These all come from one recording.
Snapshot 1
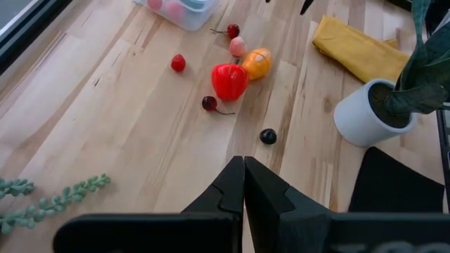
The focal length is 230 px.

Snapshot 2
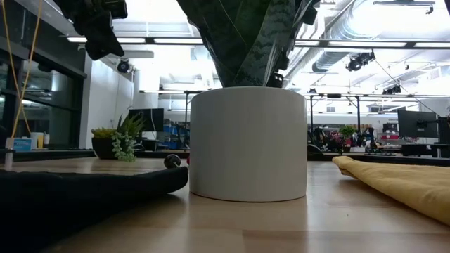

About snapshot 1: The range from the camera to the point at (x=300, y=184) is 0.346 meters.
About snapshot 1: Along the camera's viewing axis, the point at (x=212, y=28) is 0.418 meters out.
